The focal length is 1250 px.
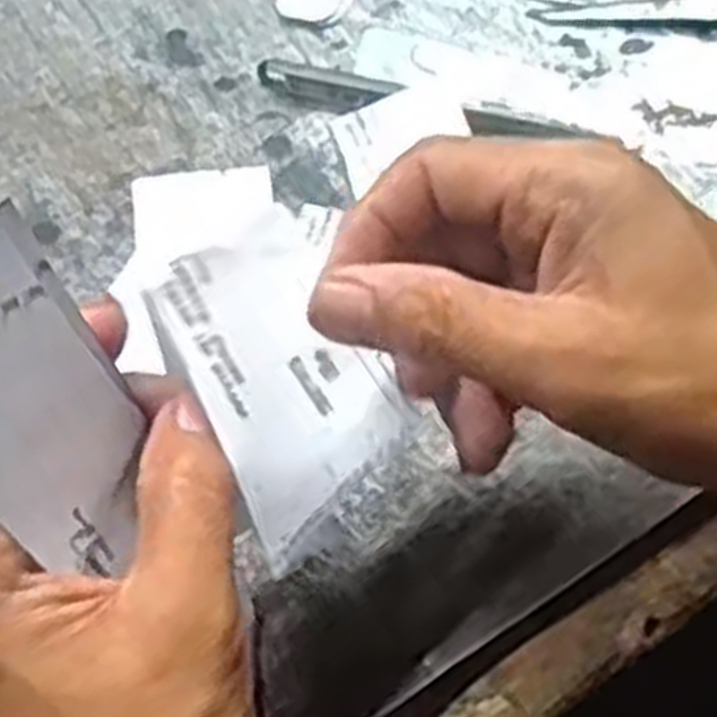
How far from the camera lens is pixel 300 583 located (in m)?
0.364

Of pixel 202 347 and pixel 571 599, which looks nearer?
pixel 202 347

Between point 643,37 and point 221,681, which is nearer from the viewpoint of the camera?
point 221,681

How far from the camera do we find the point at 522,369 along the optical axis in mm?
277

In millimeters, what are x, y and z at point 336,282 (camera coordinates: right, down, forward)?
(-5, -18, 295)

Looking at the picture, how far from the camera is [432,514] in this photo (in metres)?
0.373

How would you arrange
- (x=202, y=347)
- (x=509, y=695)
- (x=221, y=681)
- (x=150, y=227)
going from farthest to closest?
1. (x=150, y=227)
2. (x=509, y=695)
3. (x=202, y=347)
4. (x=221, y=681)

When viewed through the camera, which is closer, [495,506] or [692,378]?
[692,378]

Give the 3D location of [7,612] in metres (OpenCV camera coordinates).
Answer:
(-0.074, 0.053, 0.268)

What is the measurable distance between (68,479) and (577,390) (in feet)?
0.383

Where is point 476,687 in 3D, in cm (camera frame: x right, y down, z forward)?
(3.3, 9.1, 35.5)

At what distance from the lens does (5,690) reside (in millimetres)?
265

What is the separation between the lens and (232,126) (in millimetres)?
448

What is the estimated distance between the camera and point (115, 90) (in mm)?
458

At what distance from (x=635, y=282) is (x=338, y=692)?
5.73 inches

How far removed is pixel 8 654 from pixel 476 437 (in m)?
0.124

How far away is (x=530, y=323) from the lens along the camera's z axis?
27.9 cm

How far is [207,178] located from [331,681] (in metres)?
0.178

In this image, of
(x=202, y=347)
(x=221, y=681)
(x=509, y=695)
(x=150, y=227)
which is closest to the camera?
(x=221, y=681)

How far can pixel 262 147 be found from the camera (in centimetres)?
44.5

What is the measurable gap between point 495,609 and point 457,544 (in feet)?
0.071

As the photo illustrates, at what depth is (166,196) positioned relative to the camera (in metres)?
0.432

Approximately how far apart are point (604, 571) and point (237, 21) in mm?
250
